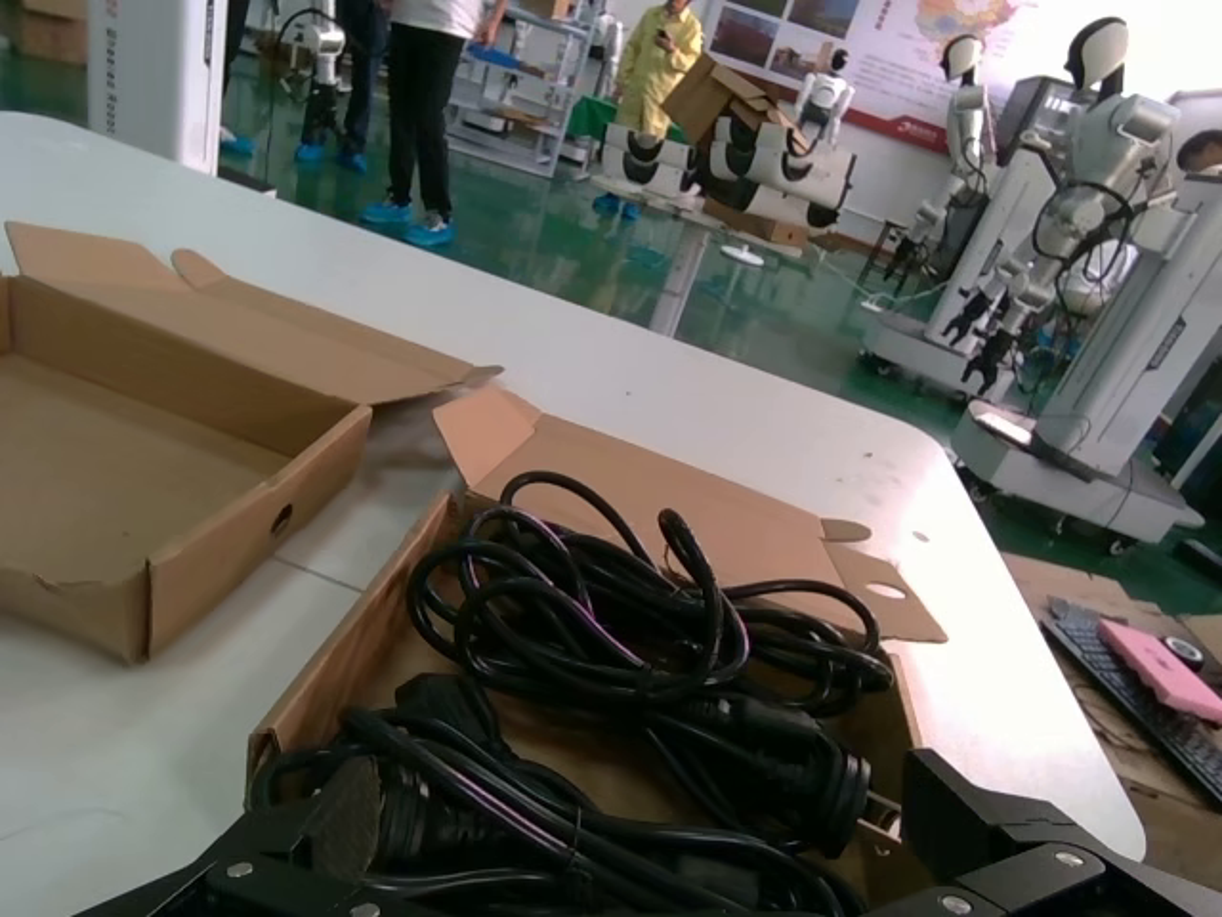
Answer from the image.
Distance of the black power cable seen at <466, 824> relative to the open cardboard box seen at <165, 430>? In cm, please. 32.2
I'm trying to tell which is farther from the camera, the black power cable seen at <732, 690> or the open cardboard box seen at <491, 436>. open cardboard box
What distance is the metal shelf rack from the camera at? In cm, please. 402.3
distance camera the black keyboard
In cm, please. 97.0
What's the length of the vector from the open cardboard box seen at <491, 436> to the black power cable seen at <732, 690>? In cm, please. 22.3
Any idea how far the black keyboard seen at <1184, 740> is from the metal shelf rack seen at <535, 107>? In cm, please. 398.8
